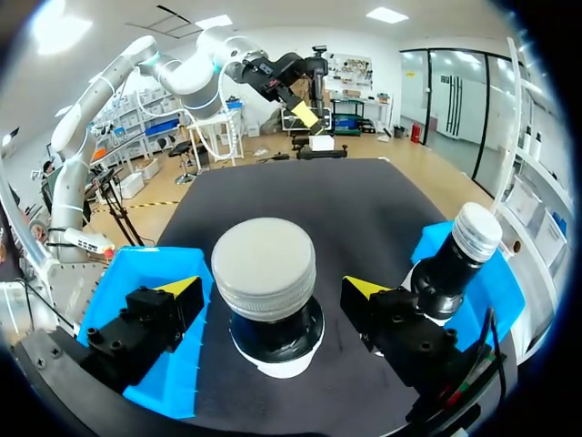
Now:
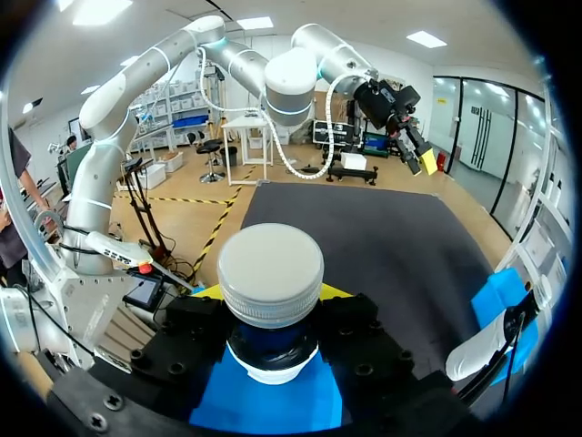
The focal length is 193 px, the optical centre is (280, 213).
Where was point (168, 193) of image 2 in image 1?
[147, 199]
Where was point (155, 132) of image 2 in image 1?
[128, 143]
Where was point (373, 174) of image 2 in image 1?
[342, 152]
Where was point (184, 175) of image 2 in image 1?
[160, 180]
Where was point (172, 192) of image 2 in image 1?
[150, 198]
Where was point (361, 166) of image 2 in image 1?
[329, 146]
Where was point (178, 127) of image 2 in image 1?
[151, 134]
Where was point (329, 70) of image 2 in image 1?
[221, 63]
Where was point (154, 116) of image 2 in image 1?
[126, 127]
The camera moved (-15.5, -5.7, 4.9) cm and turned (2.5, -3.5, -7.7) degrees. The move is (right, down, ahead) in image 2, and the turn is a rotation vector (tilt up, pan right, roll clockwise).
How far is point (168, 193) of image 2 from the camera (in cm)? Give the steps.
Match in image 1: (147, 199)
Lens distortion: too large to triangulate
Estimated depth ≈ 202.8 cm
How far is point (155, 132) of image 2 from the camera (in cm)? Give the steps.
Match in image 1: (128, 143)
Lens distortion: too large to triangulate
Estimated depth ≈ 207.4 cm
